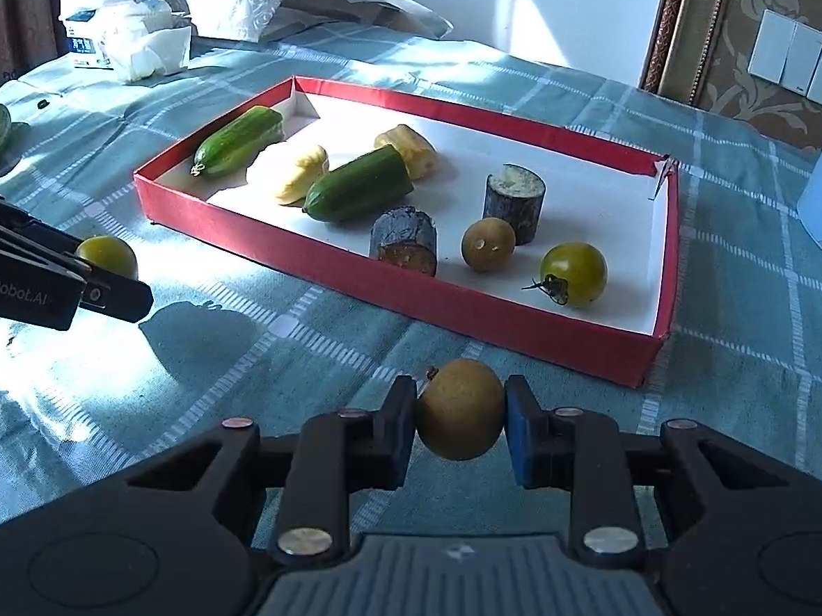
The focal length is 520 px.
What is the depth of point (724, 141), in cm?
49.0
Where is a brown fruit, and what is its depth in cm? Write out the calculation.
Location: (461, 408)
Endpoints: (460, 358), (460, 461)
Span in pixels = 461 - 358 = 103 px
Real span ~ 2.7 cm
Depth = focal length * real span / span in pixels = 520 * 2.7 / 103 = 13.6 cm
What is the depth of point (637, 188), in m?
0.36
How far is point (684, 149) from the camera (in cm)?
45.9
